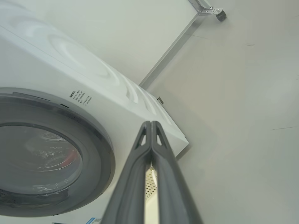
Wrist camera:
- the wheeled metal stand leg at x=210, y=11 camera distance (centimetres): 87.0
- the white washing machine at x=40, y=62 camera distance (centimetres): 32.2
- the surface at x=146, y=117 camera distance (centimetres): 47.6
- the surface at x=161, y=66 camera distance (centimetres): 111.9
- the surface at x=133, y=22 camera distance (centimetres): 88.2
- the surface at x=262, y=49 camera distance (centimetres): 56.7
